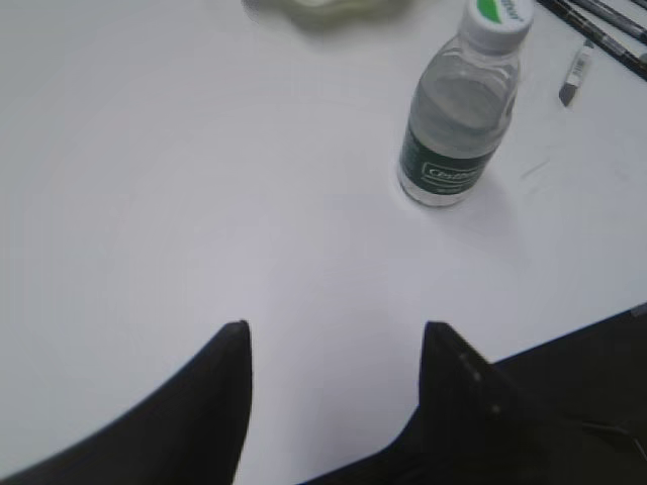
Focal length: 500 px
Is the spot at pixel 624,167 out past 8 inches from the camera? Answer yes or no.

Yes.

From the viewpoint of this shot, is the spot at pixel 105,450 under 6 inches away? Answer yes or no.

Yes.

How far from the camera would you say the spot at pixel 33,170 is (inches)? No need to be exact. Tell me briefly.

I'd estimate 15 inches.

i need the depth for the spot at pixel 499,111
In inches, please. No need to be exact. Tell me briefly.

It's roughly 11 inches from the lens.

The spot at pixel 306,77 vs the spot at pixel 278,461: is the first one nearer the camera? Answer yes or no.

No.

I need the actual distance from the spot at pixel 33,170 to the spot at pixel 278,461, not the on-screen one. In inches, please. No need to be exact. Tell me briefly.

I'd say 11 inches.

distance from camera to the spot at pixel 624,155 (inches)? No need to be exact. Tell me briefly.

It's roughly 16 inches from the lens.

